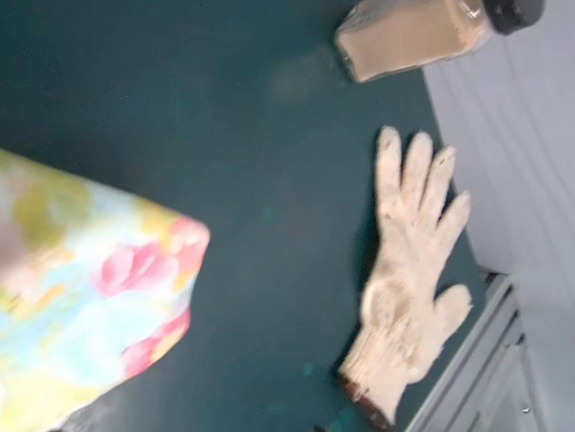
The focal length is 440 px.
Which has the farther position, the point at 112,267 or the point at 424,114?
the point at 424,114

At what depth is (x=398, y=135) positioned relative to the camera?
0.37 metres

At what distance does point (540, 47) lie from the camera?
1.254 feet

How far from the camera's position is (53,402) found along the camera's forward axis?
15.5 centimetres

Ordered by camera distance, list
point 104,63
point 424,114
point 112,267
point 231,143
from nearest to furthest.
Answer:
point 112,267 → point 104,63 → point 231,143 → point 424,114

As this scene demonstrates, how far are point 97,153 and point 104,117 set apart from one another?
17 mm

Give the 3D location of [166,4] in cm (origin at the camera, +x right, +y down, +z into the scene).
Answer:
(-6.5, -10.5, 22.6)

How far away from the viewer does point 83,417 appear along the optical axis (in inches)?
7.62

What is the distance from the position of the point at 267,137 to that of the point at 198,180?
0.06 metres

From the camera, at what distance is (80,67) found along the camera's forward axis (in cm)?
19.2

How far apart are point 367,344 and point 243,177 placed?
14.6 cm

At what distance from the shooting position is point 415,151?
37.3 cm

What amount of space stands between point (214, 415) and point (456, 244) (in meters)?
0.28

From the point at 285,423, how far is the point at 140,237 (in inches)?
6.87

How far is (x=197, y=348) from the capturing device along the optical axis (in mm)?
239

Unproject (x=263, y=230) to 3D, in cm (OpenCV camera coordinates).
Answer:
(-1.7, 0.8, 27.4)

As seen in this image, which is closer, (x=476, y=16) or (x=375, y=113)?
(x=476, y=16)

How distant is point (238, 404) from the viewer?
0.26 metres

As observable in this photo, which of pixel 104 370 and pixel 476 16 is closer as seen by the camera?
pixel 104 370

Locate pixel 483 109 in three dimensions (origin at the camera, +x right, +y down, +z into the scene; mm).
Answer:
(160, -85, 426)

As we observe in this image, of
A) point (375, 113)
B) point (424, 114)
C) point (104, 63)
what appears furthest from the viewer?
point (424, 114)

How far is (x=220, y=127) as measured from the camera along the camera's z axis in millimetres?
251

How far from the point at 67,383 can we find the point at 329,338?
7.59 inches
